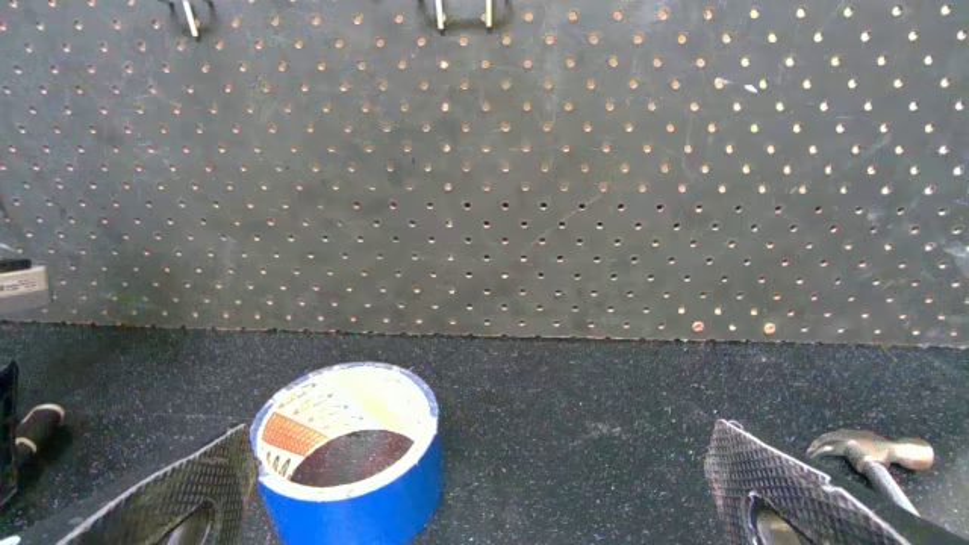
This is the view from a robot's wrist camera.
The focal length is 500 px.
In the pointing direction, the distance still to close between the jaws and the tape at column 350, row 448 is 13.4 centimeters.
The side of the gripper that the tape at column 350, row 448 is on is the left.
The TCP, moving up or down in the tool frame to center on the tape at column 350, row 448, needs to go 15.3 centimeters down.
